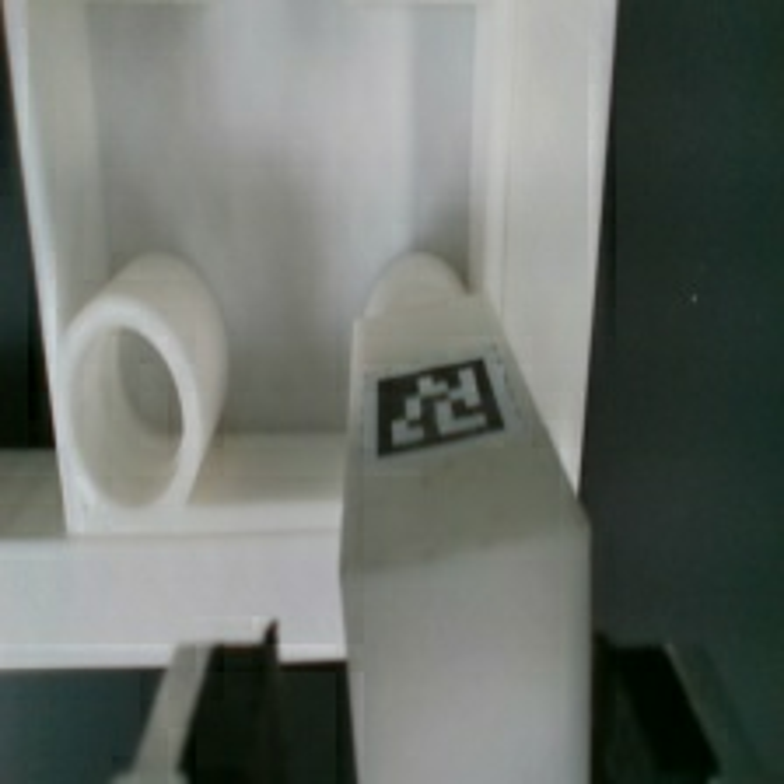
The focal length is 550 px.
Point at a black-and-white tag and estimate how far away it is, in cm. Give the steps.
Position in the image: (442, 407)
Endpoints: (366, 421), (506, 391)
Size in the image = sqrt((506 - 366)^2 + (421 - 391)^2) = 143 px
True size ≈ 2.4 cm
Distance = focal length * true size / size in the image = 550 * 2.4 / 143 = 9.2 cm
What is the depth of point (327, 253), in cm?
14.7
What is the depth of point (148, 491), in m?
0.135
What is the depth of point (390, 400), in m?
0.099
